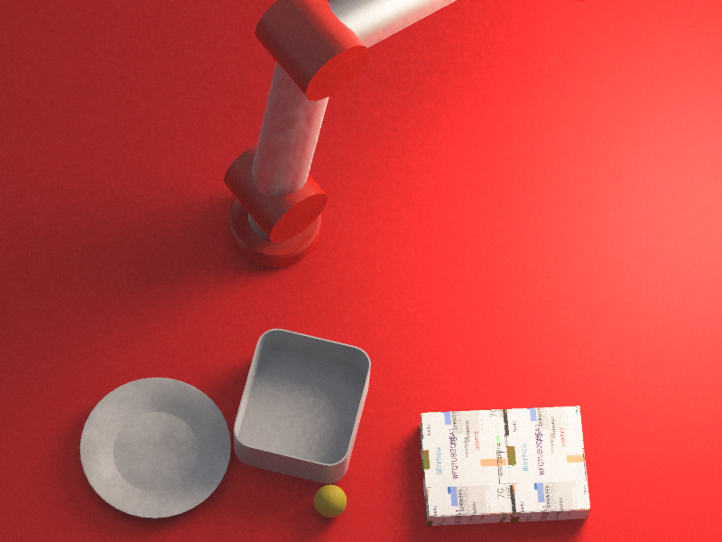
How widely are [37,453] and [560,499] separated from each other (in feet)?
2.274

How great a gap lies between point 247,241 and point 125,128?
0.260 meters

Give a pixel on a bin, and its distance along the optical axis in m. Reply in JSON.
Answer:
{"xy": [301, 406], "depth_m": 3.471}

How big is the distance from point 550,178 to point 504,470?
45.9 centimetres

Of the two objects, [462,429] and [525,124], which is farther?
[525,124]

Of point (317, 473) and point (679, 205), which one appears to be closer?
point (317, 473)

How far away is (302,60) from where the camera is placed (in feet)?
10.314

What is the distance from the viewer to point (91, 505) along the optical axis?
11.164ft

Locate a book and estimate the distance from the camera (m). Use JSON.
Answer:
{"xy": [504, 465], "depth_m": 3.411}

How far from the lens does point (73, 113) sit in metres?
3.649

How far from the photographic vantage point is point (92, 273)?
3.545m

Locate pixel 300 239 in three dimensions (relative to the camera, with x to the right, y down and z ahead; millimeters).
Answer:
(-83, -43, 3540)

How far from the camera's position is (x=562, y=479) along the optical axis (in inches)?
134.10

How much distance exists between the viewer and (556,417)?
3.443m

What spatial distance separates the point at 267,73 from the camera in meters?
3.689

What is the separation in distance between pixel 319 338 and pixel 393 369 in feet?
0.403

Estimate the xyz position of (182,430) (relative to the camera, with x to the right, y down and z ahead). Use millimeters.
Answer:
(-237, 212, 3448)

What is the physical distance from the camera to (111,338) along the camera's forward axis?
3.505 m
